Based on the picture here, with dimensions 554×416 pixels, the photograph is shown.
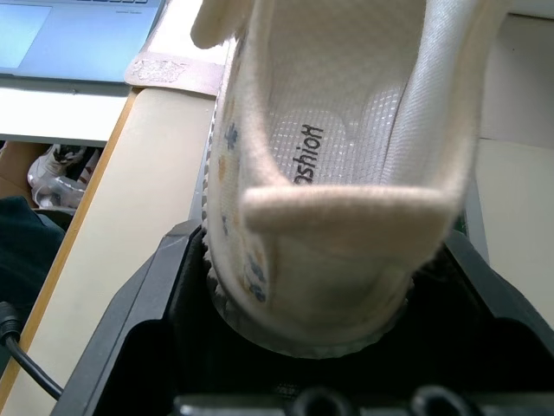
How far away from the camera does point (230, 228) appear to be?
0.07 metres

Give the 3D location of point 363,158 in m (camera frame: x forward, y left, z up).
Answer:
(0.080, -0.020, 0.012)

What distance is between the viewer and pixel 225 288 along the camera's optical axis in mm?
67

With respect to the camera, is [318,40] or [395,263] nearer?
[395,263]

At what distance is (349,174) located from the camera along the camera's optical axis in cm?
8.0

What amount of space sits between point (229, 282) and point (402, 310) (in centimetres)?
3.6

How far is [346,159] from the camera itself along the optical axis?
8.2 centimetres

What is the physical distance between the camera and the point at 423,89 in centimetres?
6.2

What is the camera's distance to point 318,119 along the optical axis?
3.44 inches

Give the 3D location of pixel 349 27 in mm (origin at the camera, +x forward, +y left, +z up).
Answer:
(85, -18, 46)

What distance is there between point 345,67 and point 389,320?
62 mm

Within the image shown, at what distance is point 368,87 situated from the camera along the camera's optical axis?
3.41 inches

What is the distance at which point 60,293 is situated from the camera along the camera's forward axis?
0.362 ft

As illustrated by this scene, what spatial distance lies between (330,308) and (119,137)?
122 mm

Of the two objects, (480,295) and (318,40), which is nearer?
(480,295)

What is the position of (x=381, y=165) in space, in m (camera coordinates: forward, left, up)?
(0.076, -0.023, 0.010)

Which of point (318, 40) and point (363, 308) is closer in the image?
point (363, 308)

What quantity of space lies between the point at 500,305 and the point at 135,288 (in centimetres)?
6.8

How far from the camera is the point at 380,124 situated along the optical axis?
8.1 cm

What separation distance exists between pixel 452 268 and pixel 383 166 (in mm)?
25

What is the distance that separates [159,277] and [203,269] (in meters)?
0.01
